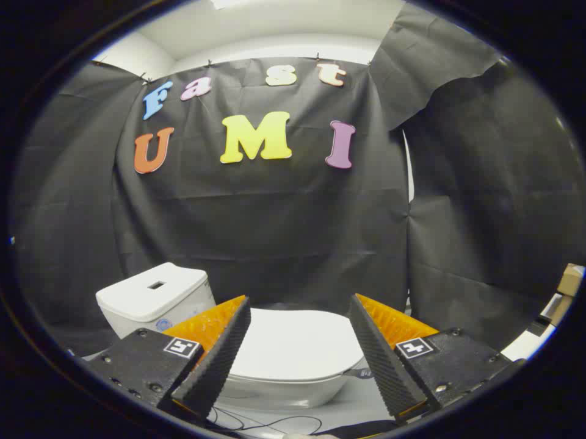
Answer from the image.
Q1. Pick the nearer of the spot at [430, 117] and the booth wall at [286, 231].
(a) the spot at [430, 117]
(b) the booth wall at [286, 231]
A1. a

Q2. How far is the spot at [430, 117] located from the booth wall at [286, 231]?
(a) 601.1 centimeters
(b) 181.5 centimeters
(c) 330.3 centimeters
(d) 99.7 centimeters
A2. d

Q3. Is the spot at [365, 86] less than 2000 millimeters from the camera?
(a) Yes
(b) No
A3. a

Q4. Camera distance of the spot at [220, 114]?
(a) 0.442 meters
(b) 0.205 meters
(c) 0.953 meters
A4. c

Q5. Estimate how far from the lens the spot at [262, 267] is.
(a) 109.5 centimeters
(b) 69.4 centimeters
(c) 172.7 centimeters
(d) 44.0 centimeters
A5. a

